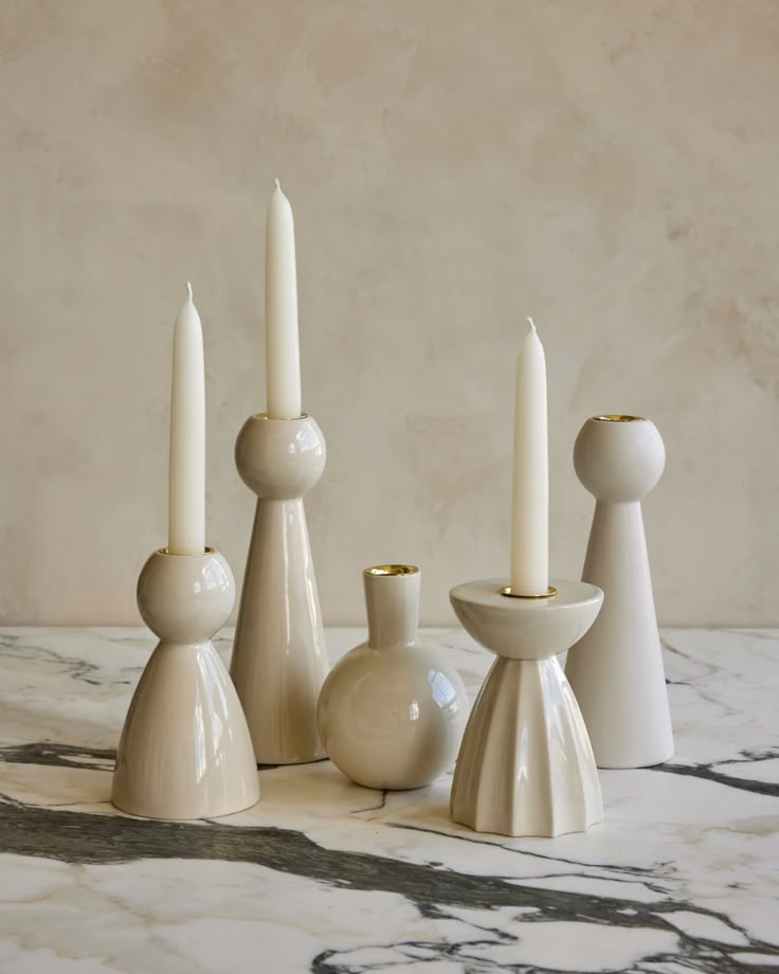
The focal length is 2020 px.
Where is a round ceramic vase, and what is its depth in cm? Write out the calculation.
Location: (392, 695)
Endpoints: (392, 788), (394, 565)
Size in the image = √((394 − 392)² + (788 − 565)²) = 223 px
Physical size ≈ 14.3 cm
Distance = focal length × physical size / size in the image = 2020 × 14.3 / 223 = 129.5 cm
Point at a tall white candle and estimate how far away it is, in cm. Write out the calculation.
Location: (530, 472)
Endpoints: (528, 593), (530, 320)
Size in the image = √((530 − 528)² + (593 − 320)²) = 273 px
Physical size ≈ 16.6 cm
Distance = focal length × physical size / size in the image = 2020 × 16.6 / 273 = 122.8 cm
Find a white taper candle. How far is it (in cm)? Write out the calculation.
Location: (186, 435)
Endpoints: (186, 554), (188, 283)
Size in the image = √((188 − 186)² + (554 − 283)²) = 271 px
Physical size ≈ 16.8 cm
Distance = focal length × physical size / size in the image = 2020 × 16.8 / 271 = 125.2 cm
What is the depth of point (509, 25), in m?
1.64
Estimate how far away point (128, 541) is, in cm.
173.5
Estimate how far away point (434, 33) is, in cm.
163.8
